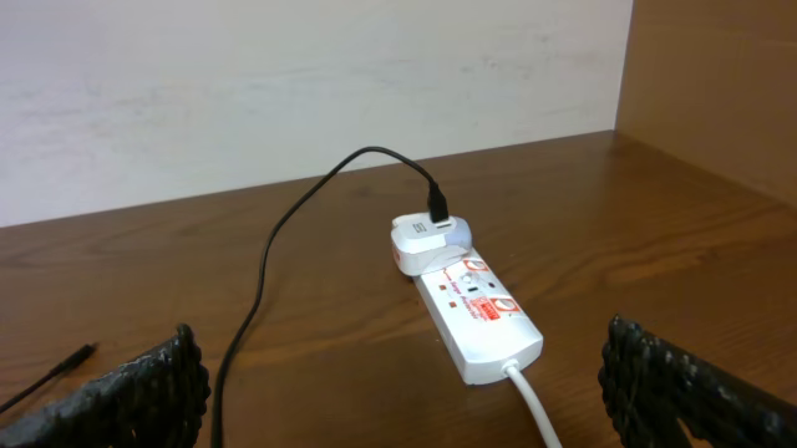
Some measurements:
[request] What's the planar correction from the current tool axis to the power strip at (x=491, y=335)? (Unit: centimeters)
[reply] 6.7 cm right, then 12.1 cm down
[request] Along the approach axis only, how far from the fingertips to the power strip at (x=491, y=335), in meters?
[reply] 0.155 m
